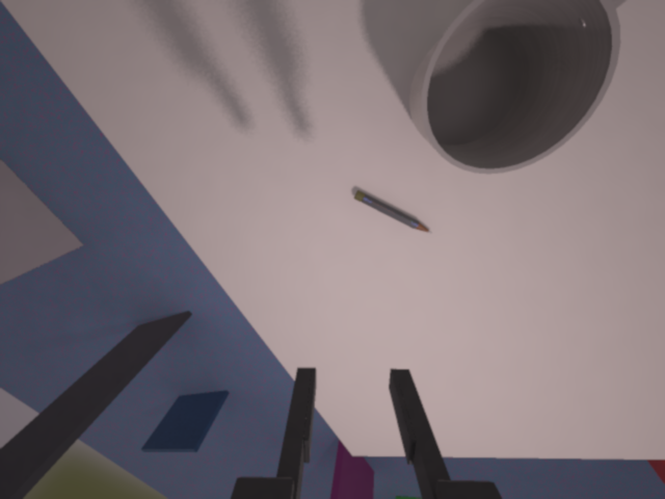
Question: From where the camera stands, is the mug located at 514,80 or the spot at pixel 579,16 closer?
Answer: The spot at pixel 579,16.

Question: Answer this for the image: the spot at pixel 513,82 closer to the camera than the spot at pixel 336,387?
Answer: Yes.

Question: How far off is the spot at pixel 216,51 from the pencil located at 390,211 in cm? No need to be exact. Write numbers in words.
Answer: Twenty-three centimetres.

